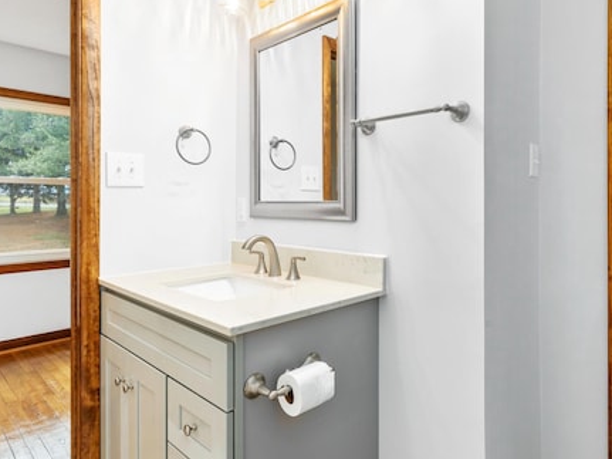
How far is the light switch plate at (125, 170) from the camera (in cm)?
164.0
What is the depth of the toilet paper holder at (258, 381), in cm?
101.9
